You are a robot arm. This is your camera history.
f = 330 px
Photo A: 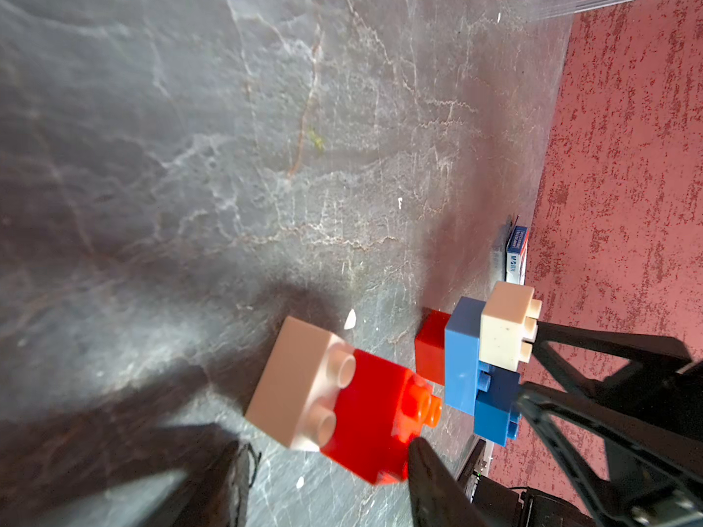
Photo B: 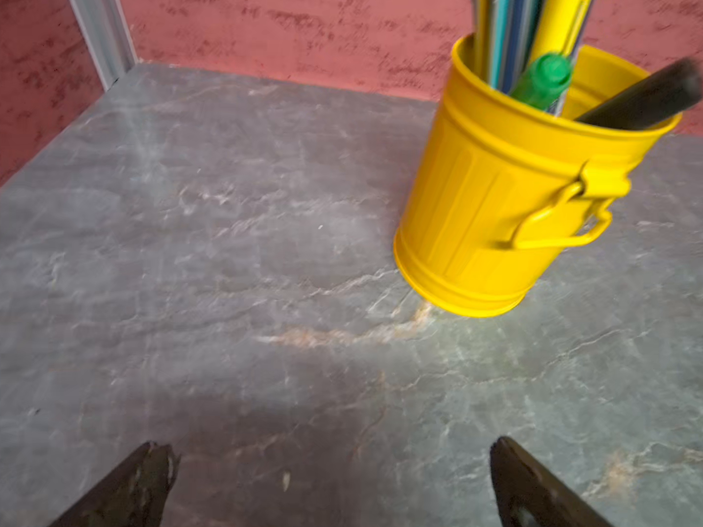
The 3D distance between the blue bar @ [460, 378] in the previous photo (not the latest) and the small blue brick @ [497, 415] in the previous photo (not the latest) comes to 2.9 centimetres.
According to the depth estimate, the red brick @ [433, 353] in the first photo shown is 21.3 centimetres from the camera.
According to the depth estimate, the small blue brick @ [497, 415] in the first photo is 20.6 centimetres from the camera.
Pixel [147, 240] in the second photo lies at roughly 20.8 centimetres from the camera.
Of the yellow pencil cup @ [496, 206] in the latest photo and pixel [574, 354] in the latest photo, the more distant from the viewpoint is pixel [574, 354] in the latest photo.
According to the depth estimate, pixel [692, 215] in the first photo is 60.3 centimetres from the camera.
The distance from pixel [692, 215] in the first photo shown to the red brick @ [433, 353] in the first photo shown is 66.2 centimetres.
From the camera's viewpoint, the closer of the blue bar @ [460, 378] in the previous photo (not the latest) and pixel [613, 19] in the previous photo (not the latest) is the blue bar @ [460, 378] in the previous photo (not the latest).
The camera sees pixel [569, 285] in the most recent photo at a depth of 23.6 centimetres.
